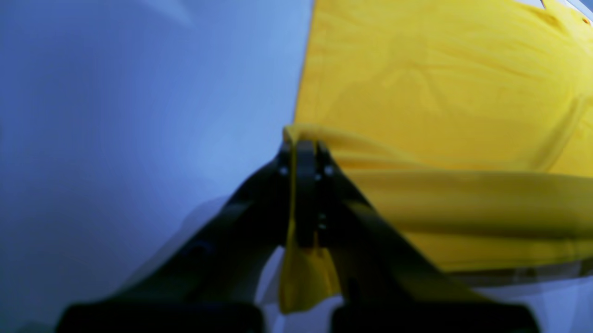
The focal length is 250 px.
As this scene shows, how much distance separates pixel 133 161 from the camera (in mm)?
206

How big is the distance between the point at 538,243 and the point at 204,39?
0.385 metres

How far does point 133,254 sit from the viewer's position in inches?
7.26

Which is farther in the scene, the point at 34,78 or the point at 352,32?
the point at 352,32

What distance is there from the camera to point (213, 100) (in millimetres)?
238

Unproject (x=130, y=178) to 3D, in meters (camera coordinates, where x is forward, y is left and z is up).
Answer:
(0.201, 0.137, -0.008)

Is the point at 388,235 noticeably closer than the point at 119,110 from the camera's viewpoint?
Yes

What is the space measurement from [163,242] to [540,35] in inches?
21.33

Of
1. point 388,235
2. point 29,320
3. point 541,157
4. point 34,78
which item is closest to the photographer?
point 388,235

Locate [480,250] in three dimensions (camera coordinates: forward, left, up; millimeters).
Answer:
(225, -161, -73)

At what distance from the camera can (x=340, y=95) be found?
0.885ft

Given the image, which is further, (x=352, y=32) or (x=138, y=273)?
(x=352, y=32)

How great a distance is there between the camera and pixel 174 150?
21.5 cm

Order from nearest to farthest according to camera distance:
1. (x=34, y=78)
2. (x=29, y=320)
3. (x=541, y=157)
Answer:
(x=29, y=320) → (x=34, y=78) → (x=541, y=157)

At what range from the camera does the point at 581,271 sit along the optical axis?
0.234 meters

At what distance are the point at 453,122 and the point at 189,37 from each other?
29.9cm

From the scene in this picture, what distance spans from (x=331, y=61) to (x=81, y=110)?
24.2cm

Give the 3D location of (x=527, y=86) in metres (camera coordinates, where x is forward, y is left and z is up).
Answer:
(0.322, -0.293, 0.107)

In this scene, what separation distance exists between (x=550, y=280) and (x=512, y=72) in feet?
0.834

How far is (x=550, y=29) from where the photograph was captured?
366 mm

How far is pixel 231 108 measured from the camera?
23.9 cm

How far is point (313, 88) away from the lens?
0.266m

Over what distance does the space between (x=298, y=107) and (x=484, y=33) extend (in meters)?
0.294
